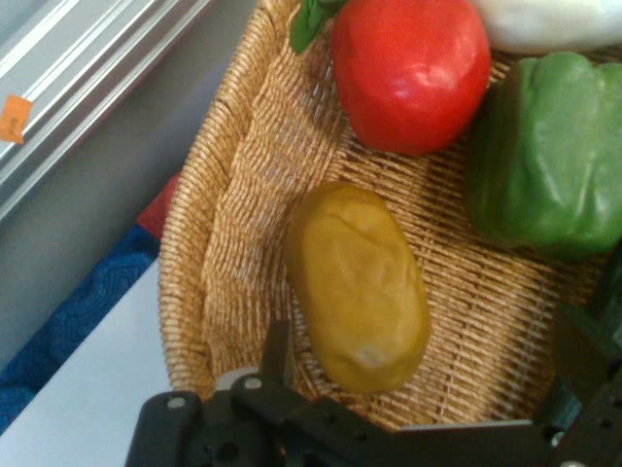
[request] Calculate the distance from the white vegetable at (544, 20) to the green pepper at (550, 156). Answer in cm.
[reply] Around 8.4 cm, point to point.
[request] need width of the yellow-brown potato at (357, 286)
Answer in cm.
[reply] Looks like 5.0 cm.
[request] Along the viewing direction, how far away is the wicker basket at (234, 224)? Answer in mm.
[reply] The camera is 263 mm from the wicker basket at (234, 224).
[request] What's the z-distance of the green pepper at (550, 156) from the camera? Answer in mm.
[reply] 228 mm or so.
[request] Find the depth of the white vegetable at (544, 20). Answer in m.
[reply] Approximately 0.275 m.
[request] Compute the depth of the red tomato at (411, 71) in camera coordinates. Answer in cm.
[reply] Maybe 24.4 cm.
